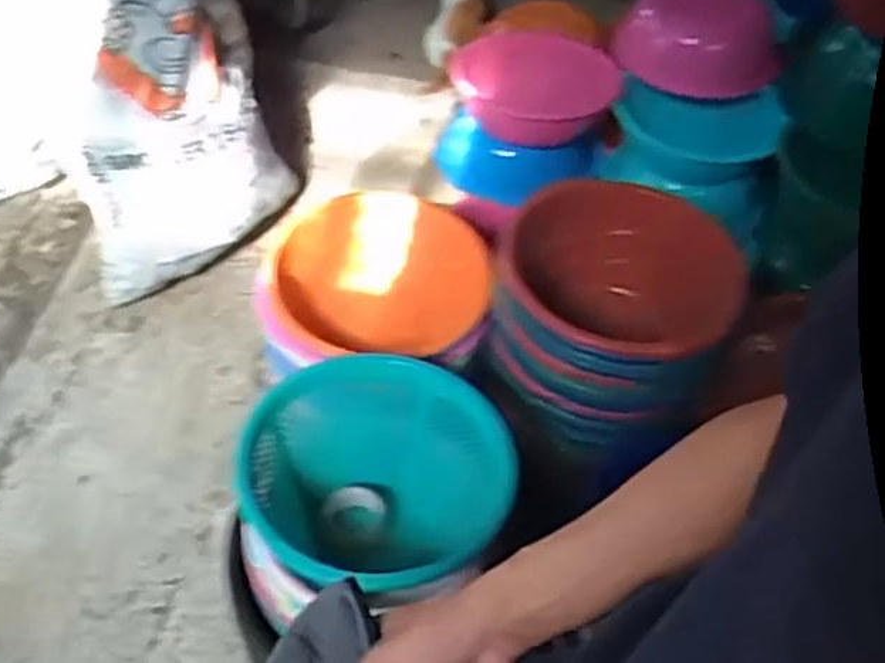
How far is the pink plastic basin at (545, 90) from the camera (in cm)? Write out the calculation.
Endpoints: (449, 80), (623, 80)
True size ≈ 37.2 cm
Apparent size = 623 - 449 = 174 px
Focal length ≈ 850 px
Depth = focal length × true size / apparent size = 850 × 37.2 / 174 = 181.7 cm
